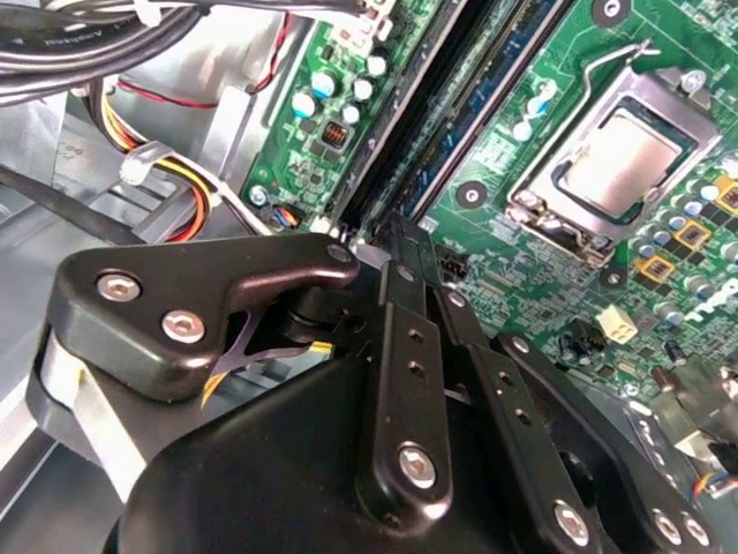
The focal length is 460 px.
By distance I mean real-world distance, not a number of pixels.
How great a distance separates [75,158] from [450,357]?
0.140 m

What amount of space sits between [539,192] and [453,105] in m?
0.047

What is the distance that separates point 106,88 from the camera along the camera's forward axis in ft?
0.441

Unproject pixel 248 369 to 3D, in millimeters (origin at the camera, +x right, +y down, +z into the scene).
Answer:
(-67, 54, 255)

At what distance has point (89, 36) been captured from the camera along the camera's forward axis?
0.354ft

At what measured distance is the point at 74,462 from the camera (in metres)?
0.173

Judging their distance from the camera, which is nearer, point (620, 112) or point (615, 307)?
point (620, 112)

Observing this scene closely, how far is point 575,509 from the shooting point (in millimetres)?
70

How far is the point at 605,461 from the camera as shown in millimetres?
95

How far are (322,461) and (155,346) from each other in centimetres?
3.0

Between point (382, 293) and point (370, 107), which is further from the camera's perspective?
point (370, 107)

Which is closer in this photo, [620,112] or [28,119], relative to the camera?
[28,119]

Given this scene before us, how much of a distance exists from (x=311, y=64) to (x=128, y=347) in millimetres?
122

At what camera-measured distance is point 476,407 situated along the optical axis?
0.091 metres

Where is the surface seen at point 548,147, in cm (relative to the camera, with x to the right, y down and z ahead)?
(6.6, -4.6, 16.5)

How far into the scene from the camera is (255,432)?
66 mm

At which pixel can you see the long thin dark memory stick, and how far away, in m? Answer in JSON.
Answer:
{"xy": [462, 127], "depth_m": 0.159}

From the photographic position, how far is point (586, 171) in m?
0.168
